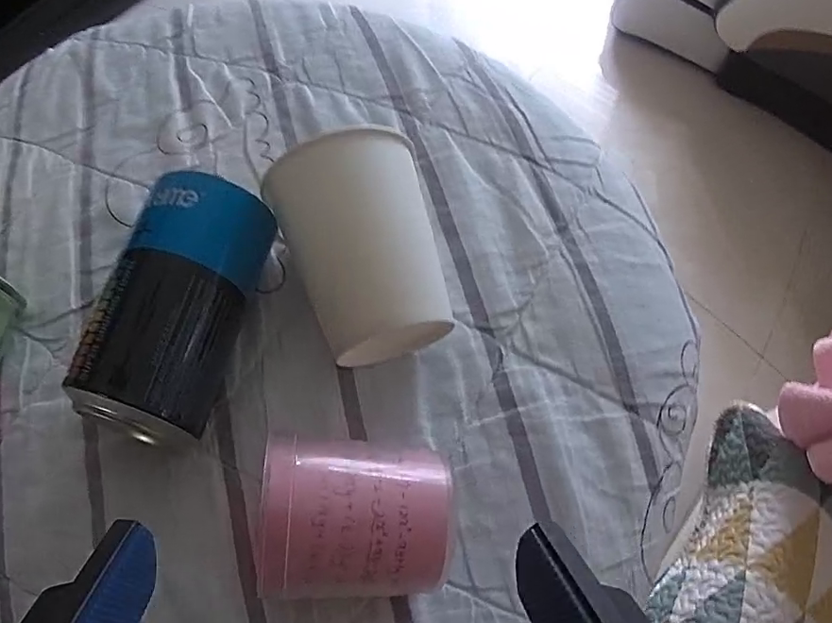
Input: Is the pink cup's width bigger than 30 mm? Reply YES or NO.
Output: YES
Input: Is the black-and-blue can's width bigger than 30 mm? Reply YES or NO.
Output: YES
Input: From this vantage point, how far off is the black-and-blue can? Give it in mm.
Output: Estimated at 226 mm.
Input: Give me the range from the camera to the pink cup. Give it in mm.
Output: The depth is 192 mm.
